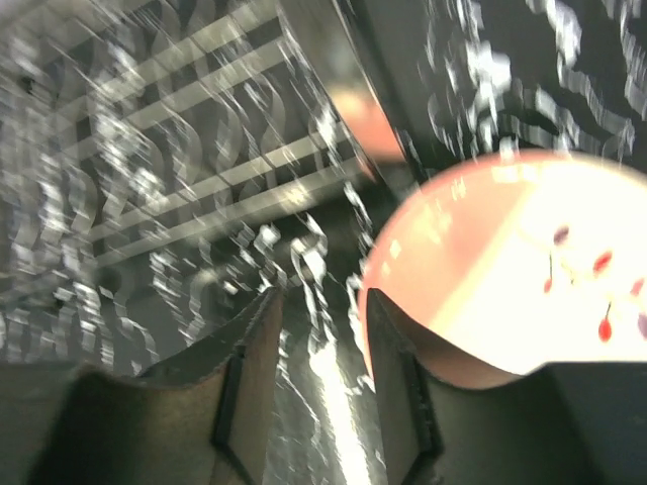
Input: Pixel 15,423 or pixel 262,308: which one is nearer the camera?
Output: pixel 15,423
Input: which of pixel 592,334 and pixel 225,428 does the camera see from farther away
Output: pixel 592,334
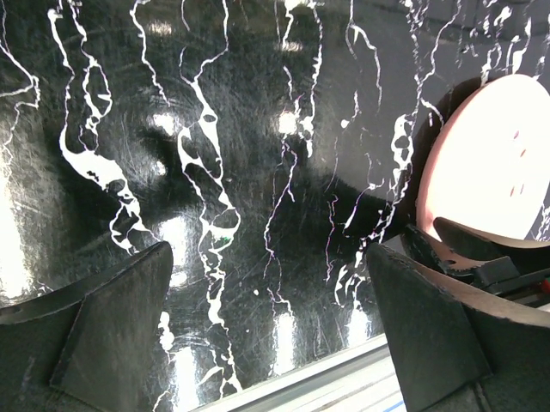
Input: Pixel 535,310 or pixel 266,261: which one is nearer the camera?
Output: pixel 535,310
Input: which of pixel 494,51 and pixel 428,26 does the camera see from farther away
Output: pixel 494,51
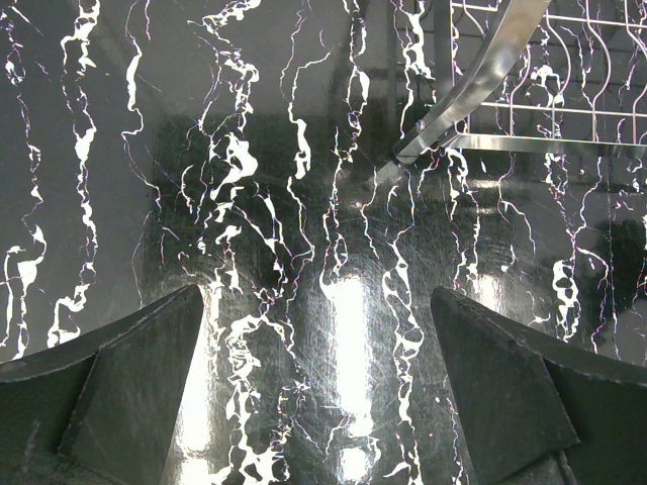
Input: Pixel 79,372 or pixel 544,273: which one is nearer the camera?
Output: pixel 79,372
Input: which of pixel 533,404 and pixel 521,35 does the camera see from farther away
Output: pixel 521,35
